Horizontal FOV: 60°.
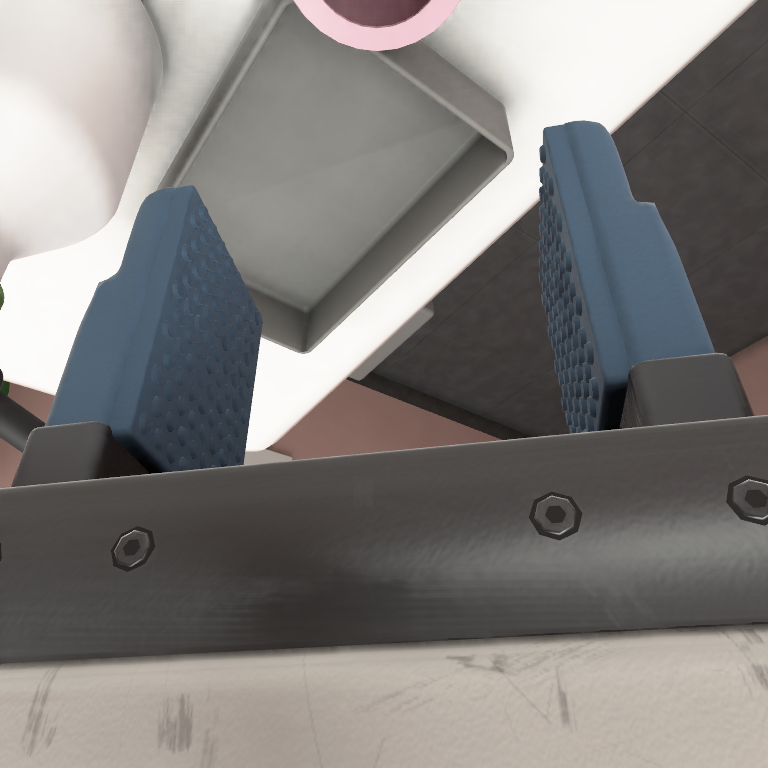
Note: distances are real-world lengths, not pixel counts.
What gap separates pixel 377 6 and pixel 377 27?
0.100 feet

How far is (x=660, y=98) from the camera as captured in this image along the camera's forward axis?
1204mm

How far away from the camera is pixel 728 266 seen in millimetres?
1550

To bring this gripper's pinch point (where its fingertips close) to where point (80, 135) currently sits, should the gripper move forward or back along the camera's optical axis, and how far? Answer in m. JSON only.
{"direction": "forward", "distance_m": 0.074}

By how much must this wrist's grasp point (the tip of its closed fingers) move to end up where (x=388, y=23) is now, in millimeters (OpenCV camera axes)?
(2, -95, 98)

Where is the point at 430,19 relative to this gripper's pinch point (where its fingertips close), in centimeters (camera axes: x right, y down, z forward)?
(1.5, -8.8, 8.2)

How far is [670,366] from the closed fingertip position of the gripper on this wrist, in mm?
68

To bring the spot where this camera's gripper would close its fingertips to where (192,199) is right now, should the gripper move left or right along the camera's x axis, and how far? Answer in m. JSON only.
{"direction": "left", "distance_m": 0.033}

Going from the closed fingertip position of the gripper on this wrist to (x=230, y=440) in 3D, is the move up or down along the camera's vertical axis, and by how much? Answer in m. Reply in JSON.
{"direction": "down", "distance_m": 0.039}

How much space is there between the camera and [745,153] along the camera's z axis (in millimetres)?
1300

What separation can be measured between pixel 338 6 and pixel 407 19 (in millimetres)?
32

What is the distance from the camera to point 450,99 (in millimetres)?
257

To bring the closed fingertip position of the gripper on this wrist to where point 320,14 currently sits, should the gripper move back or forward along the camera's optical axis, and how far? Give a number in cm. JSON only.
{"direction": "forward", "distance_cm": 8.1}

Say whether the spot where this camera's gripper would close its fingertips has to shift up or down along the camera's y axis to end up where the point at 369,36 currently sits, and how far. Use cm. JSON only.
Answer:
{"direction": "up", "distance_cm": 8.4}

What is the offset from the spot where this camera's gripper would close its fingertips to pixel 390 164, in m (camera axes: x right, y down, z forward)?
(0.004, -0.076, 0.186)

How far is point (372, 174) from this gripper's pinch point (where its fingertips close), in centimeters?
20.5

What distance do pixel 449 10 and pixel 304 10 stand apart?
4.6cm

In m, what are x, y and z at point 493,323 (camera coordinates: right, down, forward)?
(0.284, -0.157, 1.711)

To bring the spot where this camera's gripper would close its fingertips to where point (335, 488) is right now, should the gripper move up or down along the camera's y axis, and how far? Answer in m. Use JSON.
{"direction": "down", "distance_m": 0.039}

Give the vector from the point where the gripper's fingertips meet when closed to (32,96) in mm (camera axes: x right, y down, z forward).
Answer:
(-101, -54, 62)
